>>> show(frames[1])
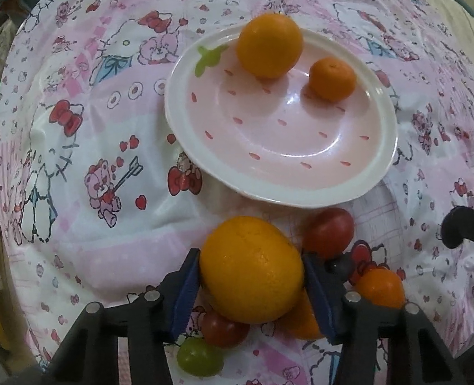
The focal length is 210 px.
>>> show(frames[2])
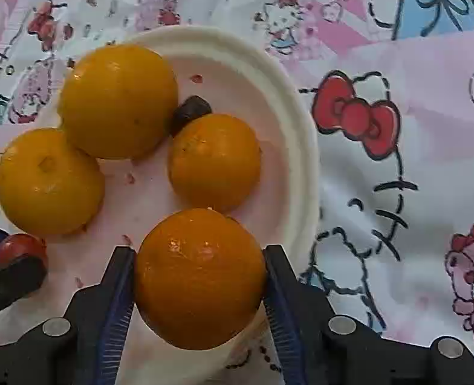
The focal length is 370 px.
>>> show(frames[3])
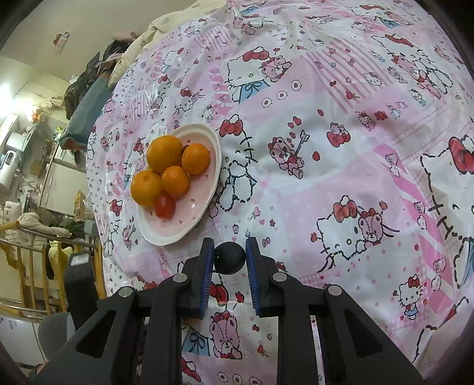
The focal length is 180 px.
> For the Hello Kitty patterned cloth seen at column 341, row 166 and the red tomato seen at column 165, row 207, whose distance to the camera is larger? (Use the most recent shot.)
the red tomato
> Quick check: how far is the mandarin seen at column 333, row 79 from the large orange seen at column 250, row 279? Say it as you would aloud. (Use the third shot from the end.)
seventeen centimetres
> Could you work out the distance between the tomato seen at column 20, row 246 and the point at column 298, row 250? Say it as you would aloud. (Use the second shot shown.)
thirteen centimetres
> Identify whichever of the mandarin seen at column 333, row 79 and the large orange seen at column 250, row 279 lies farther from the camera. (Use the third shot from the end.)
the mandarin
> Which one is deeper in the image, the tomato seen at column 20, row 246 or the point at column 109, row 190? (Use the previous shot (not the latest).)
the point at column 109, row 190
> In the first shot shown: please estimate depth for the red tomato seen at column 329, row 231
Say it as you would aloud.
thirteen centimetres
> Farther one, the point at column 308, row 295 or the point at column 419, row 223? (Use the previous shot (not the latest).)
the point at column 419, row 223
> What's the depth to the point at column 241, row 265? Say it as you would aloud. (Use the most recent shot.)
twelve centimetres
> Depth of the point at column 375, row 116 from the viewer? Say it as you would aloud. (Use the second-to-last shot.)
fifteen centimetres
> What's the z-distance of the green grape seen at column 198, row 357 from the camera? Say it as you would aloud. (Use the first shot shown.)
ten centimetres
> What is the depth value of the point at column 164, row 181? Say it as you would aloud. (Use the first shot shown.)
fifteen centimetres
